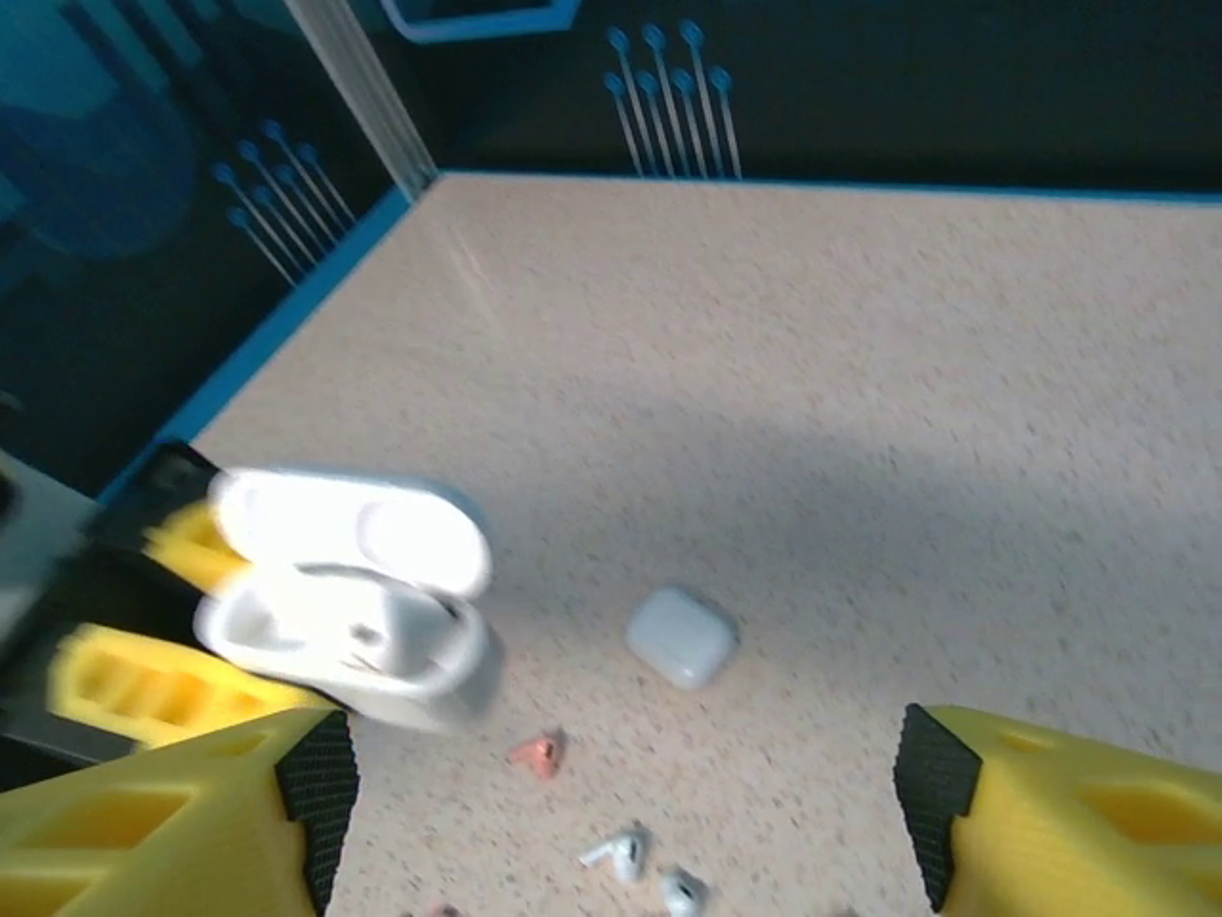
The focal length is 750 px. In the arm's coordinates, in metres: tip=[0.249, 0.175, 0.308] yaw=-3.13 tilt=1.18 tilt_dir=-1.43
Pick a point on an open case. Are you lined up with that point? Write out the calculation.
Open case: pixel (354, 597)
Spot straight below the gripper: below the picture
Error right in the picture ≈ -0.058 m
Error up in the picture ≈ 0.039 m
Picture right, in the arm's axes = (cos(yaw), sin(yaw)) = (cos(-3.13), sin(-3.13)) = (-1.000, -0.012)
Picture up, in the arm's axes = (-sin(yaw), cos(yaw)) = (0.012, -1.000)
Move = error right × picture right + error up × picture up = -0.058 × (-1.000, -0.012) + 0.039 × (0.012, -1.000) = (0.058, -0.038) m
Goal = tip + move = (0.249, 0.175) + (0.058, -0.038) = (0.307, 0.137) m
Distance to move = √(0.058² + (-0.038)²) = 0.069 m
Lined up (within 0.02 m)? 0.069 ≥ 0.02, so no
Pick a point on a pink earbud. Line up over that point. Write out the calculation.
Pink earbud: pixel (537, 753)
Spot straight below the gripper: below the picture
Error right in the picture ≈ -0.137 m
Error up in the picture ≈ 0.109 m
Picture right, in the arm's axes = (cos(yaw), sin(yaw)) = (cos(-3.13), sin(-3.13)) = (-1.000, -0.012)
Picture up, in the arm's axes = (-sin(yaw), cos(yaw)) = (0.012, -1.000)
Move = error right × picture right + error up × picture up = -0.137 × (-1.000, -0.012) + 0.109 × (0.012, -1.000) = (0.138, -0.107) m
Goal = tip + move = (0.249, 0.175) + (0.138, -0.107) = (0.387, 0.068) m
Distance to move = √(0.138² + (-0.107)²) = 0.175 m
Lined up before the move (within 0.02 m)? 0.175 ≥ 0.02, so no
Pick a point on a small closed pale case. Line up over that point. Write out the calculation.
Small closed pale case: pixel (682, 635)
Spot straight below the gripper: below the picture
Error right in the picture ≈ -0.051 m
Error up in the picture ≈ 0.160 m
Picture right, in the arm's axes = (cos(yaw), sin(yaw)) = (cos(-3.13), sin(-3.13)) = (-1.000, -0.012)
Picture up, in the arm's axes = (-sin(yaw), cos(yaw)) = (0.012, -1.000)
Move = error right × picture right + error up × picture up = -0.051 × (-1.000, -0.012) + 0.160 × (0.012, -1.000) = (0.053, -0.159) m
Goal = tip + move = (0.249, 0.175) + (0.053, -0.159) = (0.302, 0.016) m
Distance to move = √(0.053² + (-0.159)²) = 0.168 m
Lined up before the move (within 0.02 m)? 0.168 ≥ 0.02, so no
